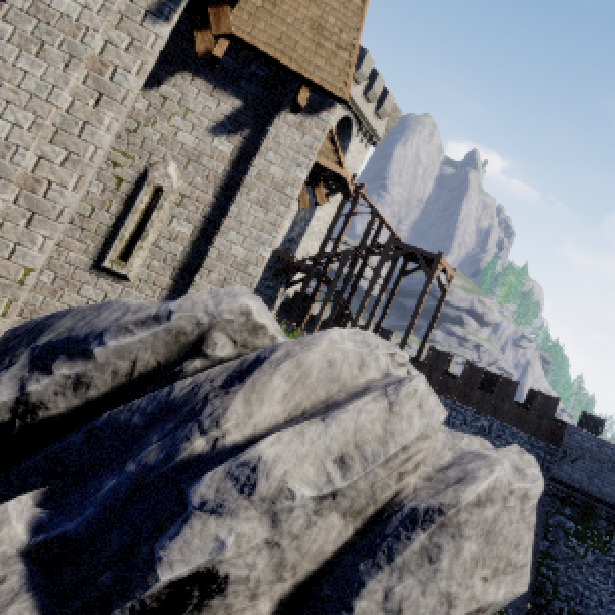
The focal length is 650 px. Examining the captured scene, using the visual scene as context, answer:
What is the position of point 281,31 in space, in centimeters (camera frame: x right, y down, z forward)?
(-45, -488, 1079)

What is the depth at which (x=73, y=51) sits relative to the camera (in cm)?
708

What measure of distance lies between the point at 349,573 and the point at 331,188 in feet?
122

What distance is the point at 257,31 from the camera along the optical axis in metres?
10.4

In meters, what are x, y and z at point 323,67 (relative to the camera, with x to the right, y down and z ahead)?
(0.30, -4.30, 10.95)

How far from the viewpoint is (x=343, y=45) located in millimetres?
11500

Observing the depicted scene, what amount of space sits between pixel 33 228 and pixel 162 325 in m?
1.81

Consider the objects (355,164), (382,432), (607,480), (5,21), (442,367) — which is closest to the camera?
(382,432)

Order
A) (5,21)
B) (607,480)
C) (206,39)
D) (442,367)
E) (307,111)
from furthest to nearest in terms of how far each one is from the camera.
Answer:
1. (442,367)
2. (607,480)
3. (307,111)
4. (206,39)
5. (5,21)

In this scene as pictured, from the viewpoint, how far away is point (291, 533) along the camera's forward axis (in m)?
6.03

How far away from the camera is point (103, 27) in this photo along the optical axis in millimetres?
7146

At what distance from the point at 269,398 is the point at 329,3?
853 cm

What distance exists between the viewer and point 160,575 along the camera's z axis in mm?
5591

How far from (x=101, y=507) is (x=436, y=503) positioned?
9.86ft

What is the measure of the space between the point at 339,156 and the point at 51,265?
5.08 m

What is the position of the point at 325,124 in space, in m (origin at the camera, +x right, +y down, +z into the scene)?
(0.35, -3.32, 11.15)

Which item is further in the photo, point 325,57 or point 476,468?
point 325,57

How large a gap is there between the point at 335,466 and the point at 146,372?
2.48 meters

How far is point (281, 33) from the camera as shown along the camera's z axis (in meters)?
10.8

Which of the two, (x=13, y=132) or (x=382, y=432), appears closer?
(x=382, y=432)

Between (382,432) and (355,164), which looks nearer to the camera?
(382,432)

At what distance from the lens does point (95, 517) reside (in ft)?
20.7

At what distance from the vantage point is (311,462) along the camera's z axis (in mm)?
6041
